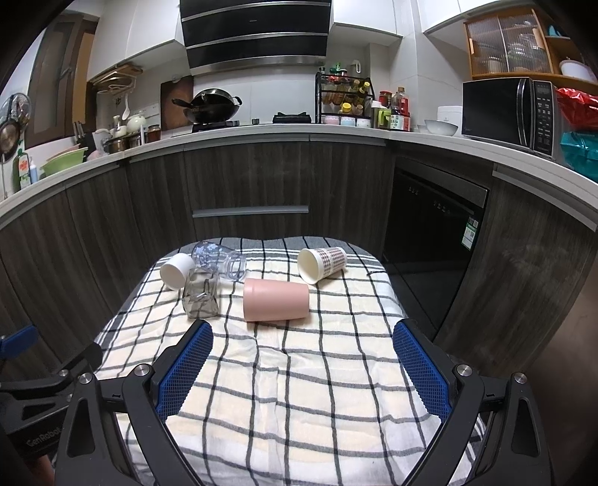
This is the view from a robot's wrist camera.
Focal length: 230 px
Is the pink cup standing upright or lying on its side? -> Lying on its side
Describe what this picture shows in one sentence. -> A gripper with two blue-padded jaws faces several cups lying on a checked cloth in a kitchen with dark wood-look cabinets.
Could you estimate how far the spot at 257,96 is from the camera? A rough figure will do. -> It's about 128 centimeters away.
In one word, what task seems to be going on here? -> Tidying
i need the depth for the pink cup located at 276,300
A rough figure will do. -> It's about 37 centimeters away.
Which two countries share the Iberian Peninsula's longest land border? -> Spain and Portugal share the longest land border on the Iberian Peninsula.
